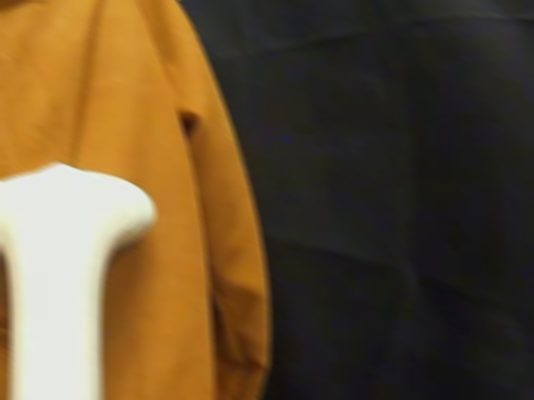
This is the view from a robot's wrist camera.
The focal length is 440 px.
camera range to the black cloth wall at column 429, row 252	22.5 in
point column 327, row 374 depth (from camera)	27.1 in
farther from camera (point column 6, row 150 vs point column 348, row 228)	point column 348, row 228
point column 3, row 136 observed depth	10.5 in
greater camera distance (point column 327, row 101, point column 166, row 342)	point column 327, row 101
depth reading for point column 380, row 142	24.7 in
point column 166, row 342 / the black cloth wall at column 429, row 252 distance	15.7 in
